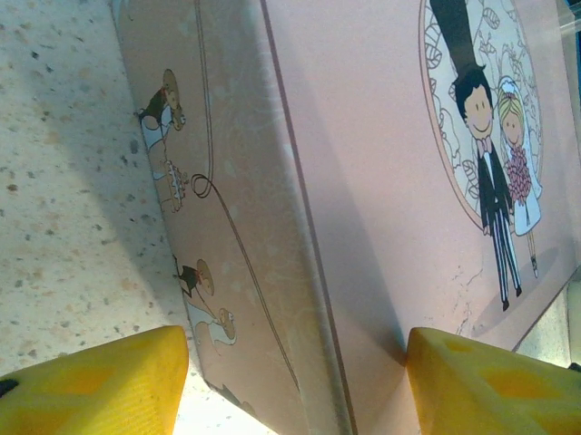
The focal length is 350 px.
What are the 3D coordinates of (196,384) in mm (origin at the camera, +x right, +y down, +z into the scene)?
(-38, 69, 144)

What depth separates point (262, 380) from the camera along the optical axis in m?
0.104

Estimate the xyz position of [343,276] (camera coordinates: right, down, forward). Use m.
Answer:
(0.012, 0.014, 0.081)

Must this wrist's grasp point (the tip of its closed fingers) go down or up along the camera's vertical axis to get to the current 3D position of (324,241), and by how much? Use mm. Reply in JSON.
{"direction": "up", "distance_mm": 29}

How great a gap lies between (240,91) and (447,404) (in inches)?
3.14

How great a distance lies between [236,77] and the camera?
3.15 inches

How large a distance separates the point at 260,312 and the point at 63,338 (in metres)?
0.072

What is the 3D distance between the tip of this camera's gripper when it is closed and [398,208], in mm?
47

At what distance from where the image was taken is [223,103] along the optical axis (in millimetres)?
86

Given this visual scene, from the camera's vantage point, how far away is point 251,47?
7.4cm

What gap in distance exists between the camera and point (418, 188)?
0.350 ft

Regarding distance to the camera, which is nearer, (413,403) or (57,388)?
(57,388)

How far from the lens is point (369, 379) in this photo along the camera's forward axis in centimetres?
8.4

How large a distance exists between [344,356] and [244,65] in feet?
0.224

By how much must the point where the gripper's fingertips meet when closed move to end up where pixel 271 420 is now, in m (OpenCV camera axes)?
(-0.007, 0.027, 0.012)

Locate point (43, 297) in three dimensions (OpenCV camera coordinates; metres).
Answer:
(-0.081, 0.026, 0.114)

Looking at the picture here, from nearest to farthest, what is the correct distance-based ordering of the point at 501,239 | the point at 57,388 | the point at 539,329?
the point at 57,388
the point at 501,239
the point at 539,329

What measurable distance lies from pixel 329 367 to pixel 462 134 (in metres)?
0.099

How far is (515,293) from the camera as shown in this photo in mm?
154

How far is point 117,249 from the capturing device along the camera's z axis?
0.423 ft

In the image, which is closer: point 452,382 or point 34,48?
point 452,382

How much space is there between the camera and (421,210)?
0.351 feet

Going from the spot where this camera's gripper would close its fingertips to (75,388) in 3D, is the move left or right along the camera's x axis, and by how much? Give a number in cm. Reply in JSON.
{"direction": "left", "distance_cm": 4.1}

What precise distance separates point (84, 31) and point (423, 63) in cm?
12.0

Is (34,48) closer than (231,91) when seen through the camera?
No

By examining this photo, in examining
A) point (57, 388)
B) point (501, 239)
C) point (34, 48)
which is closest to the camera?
point (57, 388)

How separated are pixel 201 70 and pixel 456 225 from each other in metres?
0.095
